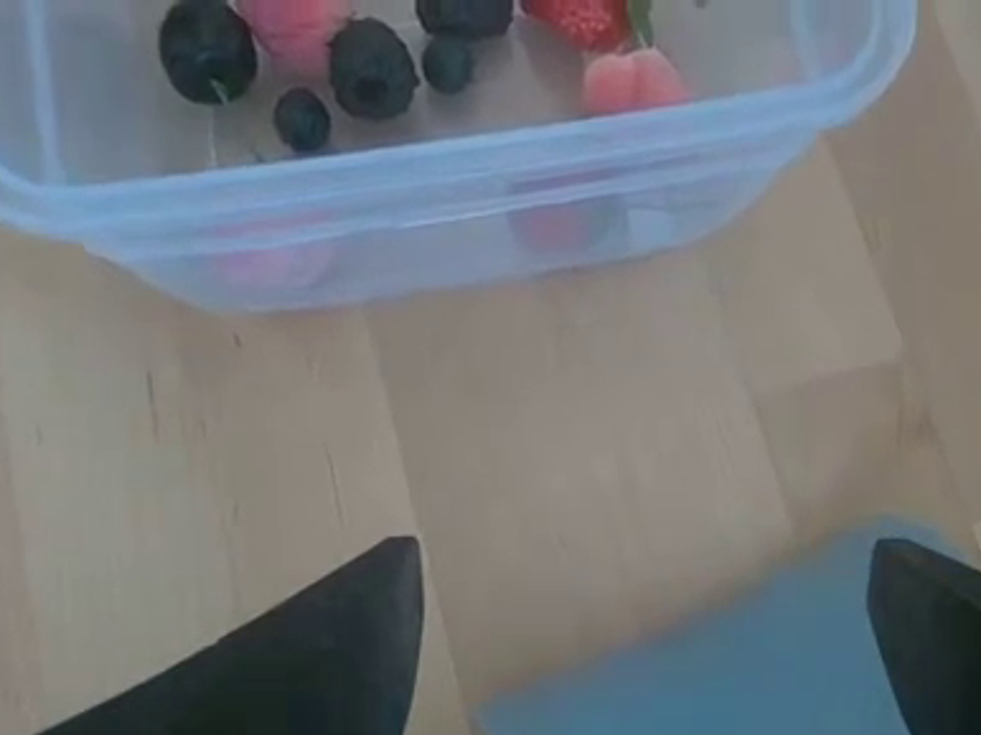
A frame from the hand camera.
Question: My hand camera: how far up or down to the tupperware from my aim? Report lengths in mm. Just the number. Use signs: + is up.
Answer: +51

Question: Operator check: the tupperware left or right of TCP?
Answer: left

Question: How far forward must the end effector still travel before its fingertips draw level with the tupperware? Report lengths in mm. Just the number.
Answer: 53

